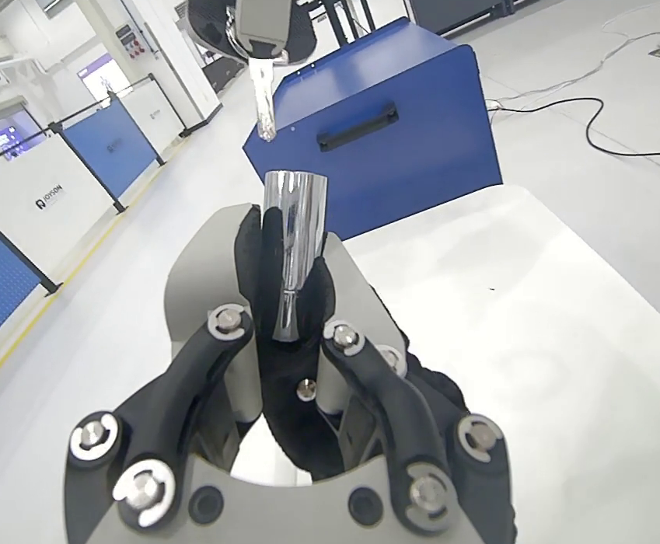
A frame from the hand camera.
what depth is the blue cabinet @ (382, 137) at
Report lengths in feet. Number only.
2

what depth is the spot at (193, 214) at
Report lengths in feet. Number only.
10

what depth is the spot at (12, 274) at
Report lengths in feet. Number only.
9

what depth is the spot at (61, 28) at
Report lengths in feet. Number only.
15

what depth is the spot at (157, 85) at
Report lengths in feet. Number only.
18

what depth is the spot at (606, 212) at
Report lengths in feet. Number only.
4

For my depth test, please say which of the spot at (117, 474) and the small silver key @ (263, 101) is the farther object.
small silver key @ (263, 101)

